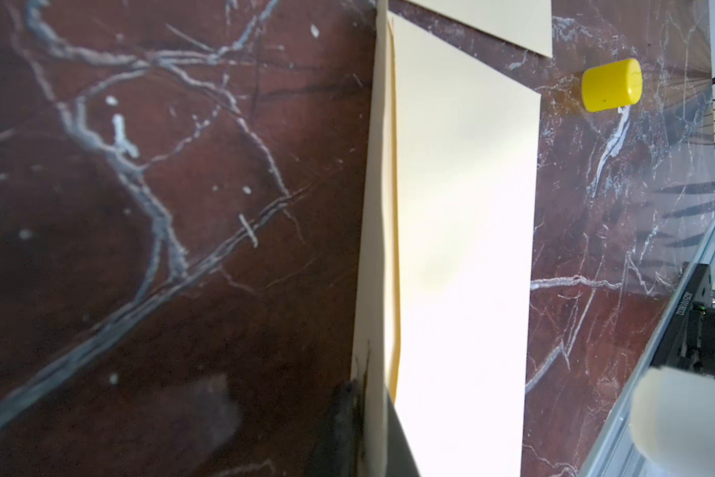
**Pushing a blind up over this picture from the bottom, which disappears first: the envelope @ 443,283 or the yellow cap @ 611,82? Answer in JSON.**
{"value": "the envelope"}

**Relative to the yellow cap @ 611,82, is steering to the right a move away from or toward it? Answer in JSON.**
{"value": "toward"}

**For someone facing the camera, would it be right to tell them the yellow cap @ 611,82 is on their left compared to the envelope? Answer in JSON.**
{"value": "yes"}

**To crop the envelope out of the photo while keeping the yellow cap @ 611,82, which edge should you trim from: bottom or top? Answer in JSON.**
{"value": "bottom"}

